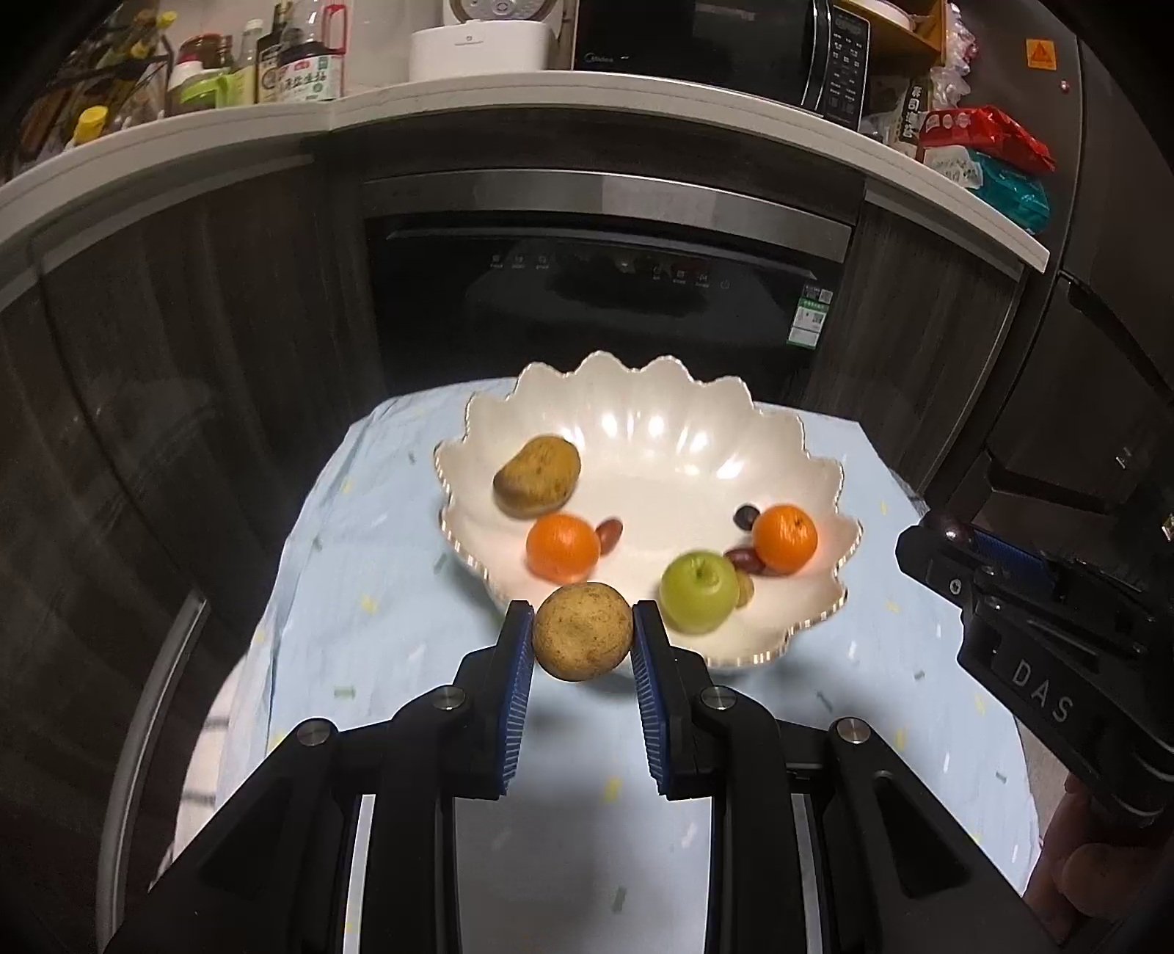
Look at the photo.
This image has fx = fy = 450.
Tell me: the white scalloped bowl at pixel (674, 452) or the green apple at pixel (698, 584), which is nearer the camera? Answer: the green apple
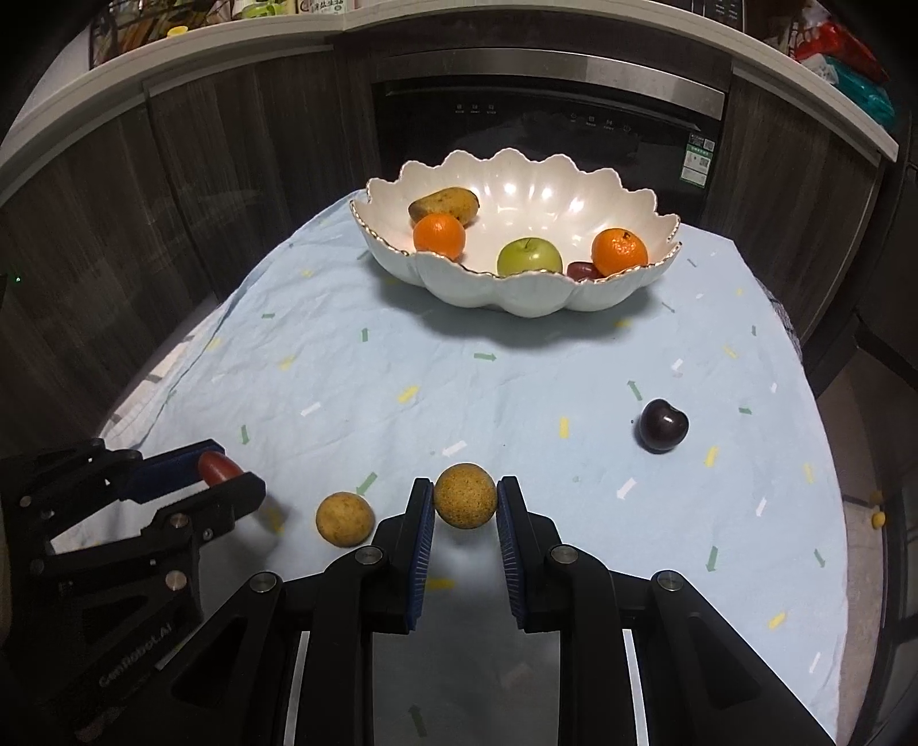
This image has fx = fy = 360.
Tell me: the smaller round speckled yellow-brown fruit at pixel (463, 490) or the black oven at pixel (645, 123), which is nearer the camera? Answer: the smaller round speckled yellow-brown fruit
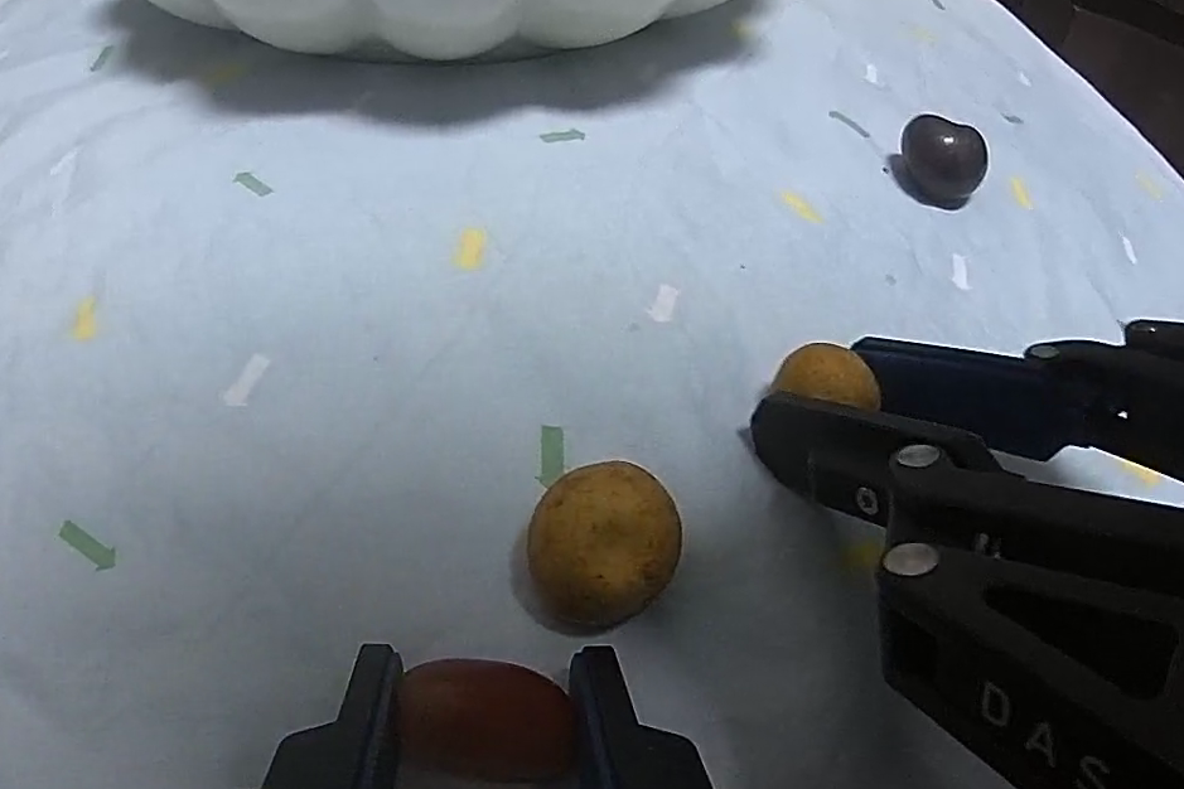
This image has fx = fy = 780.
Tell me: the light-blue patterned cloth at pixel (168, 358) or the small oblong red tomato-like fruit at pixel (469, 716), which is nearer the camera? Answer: the small oblong red tomato-like fruit
